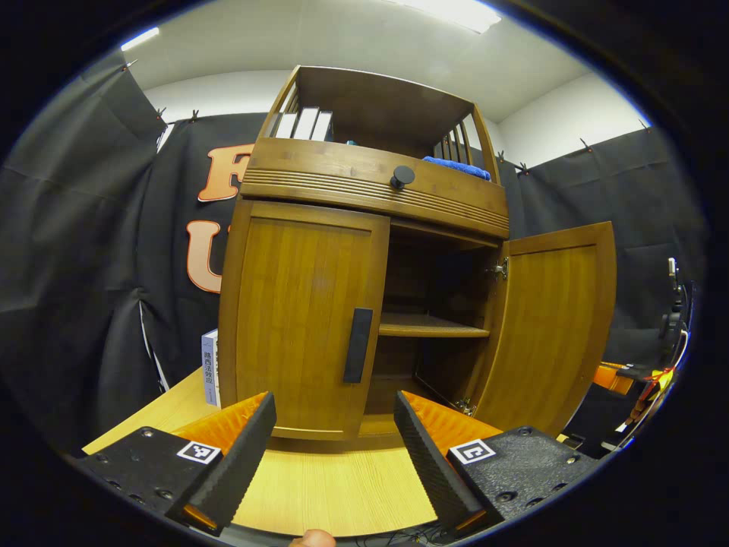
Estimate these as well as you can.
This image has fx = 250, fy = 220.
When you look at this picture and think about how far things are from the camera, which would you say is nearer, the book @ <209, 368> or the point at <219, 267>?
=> the book @ <209, 368>
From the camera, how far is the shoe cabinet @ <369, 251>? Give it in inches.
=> 16.7 inches
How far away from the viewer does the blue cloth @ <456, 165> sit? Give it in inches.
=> 19.7 inches
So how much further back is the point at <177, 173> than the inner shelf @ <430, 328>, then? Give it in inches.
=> 9.3 inches
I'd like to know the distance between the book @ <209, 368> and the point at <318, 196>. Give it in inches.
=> 22.8 inches
